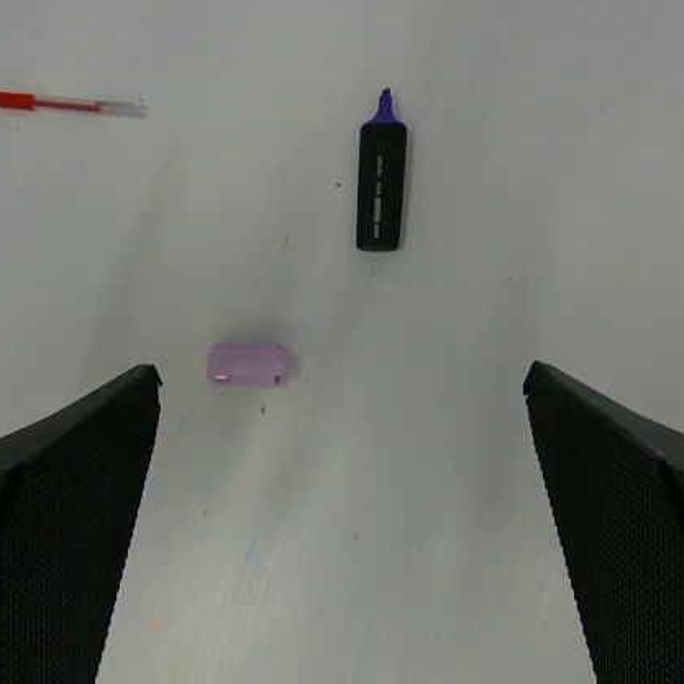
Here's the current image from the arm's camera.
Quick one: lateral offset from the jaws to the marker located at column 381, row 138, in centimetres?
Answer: 2.3 to the right
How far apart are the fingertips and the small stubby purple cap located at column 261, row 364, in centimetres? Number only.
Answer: 20.3
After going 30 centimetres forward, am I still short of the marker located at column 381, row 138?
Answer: No
